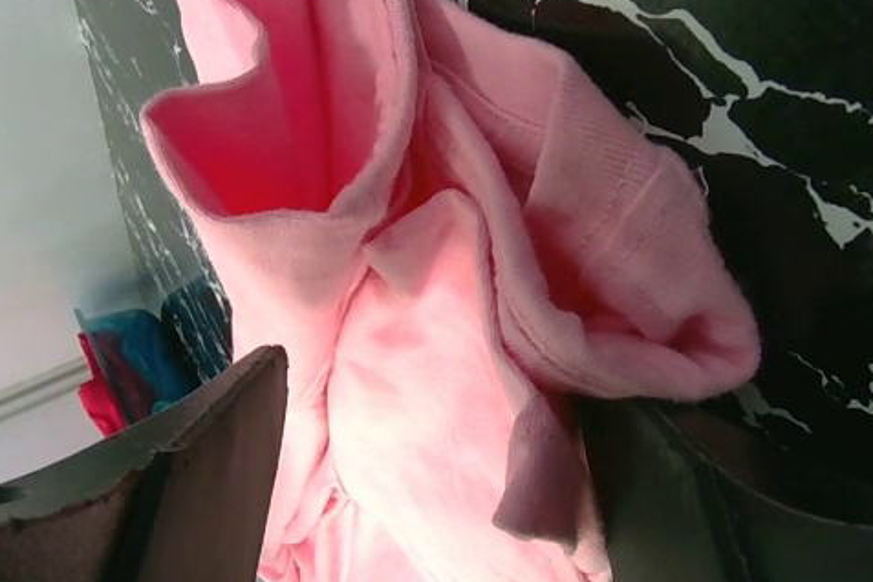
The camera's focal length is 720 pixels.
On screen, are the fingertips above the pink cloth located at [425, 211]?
no
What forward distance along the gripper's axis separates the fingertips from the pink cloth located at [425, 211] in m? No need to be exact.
0.02 m
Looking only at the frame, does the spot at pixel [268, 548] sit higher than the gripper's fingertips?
no
